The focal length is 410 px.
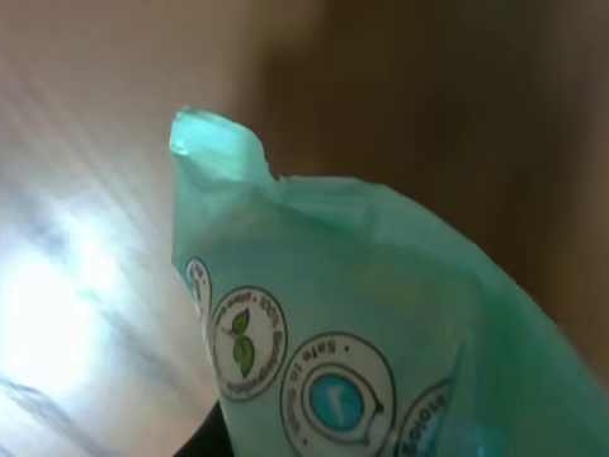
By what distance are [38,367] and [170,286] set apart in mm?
60

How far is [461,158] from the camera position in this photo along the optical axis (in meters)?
0.18

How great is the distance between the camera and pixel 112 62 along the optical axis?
0.471 ft

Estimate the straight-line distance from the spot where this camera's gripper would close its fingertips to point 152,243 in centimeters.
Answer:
9.4

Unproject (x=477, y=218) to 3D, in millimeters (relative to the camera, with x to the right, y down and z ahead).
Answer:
(82, -5, 192)

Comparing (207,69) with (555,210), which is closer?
(207,69)

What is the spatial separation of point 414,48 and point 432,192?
0.06 meters

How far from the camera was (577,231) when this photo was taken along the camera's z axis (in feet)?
0.68

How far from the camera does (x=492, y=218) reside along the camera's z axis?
0.19m

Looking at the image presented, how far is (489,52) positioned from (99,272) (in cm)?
18.3

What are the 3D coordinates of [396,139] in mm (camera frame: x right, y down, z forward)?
(39, -38, 173)

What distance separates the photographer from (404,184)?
0.18 m

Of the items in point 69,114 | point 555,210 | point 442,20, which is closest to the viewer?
point 69,114

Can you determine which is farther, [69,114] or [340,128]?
[340,128]

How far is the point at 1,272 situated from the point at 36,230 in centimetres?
2.0

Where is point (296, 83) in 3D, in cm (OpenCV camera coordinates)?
(-0.3, -5.6, 15.9)

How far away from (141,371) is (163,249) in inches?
2.13

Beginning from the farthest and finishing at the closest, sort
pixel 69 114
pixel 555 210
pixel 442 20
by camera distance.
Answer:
1. pixel 555 210
2. pixel 442 20
3. pixel 69 114

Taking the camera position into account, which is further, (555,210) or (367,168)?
(555,210)

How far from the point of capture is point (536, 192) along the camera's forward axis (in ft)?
0.64

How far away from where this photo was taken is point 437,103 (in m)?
0.17

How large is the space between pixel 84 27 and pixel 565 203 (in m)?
0.22

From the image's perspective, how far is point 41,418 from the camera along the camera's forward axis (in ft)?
0.55

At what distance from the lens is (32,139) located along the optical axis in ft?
0.47

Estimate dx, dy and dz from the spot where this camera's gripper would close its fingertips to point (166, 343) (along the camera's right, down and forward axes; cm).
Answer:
(-5.9, 1.4, 7.8)

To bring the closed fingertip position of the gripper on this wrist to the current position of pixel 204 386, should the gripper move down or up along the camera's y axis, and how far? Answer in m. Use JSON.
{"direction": "down", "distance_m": 0.036}

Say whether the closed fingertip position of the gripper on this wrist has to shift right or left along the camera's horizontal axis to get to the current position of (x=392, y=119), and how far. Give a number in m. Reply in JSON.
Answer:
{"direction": "right", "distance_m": 0.035}
